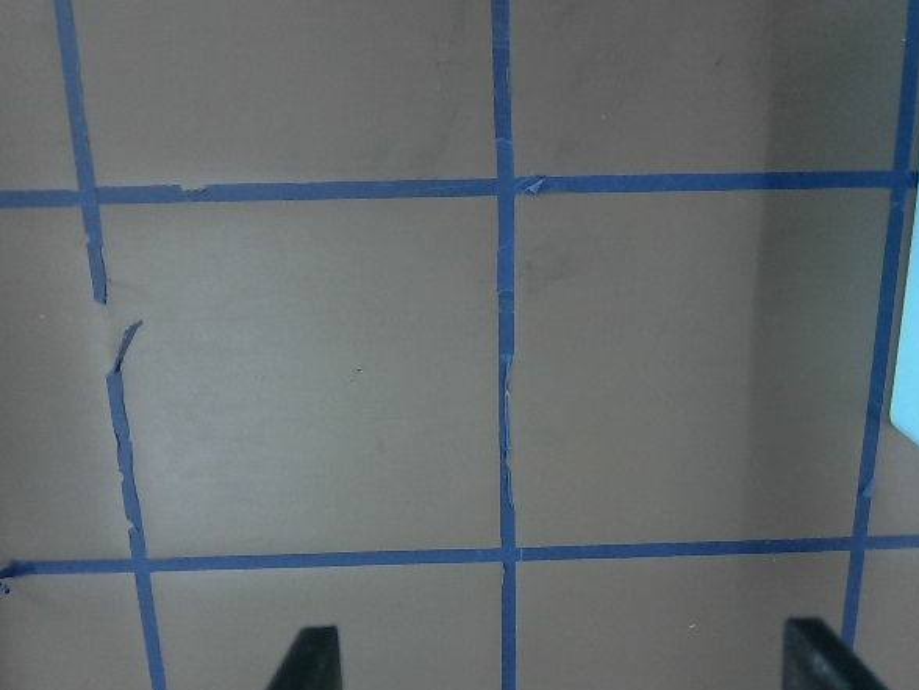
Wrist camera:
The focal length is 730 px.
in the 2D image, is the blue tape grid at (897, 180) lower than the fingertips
No.
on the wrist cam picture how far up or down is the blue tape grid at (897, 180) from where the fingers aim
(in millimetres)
143 mm up.
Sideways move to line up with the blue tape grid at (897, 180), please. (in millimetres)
224 mm to the right.
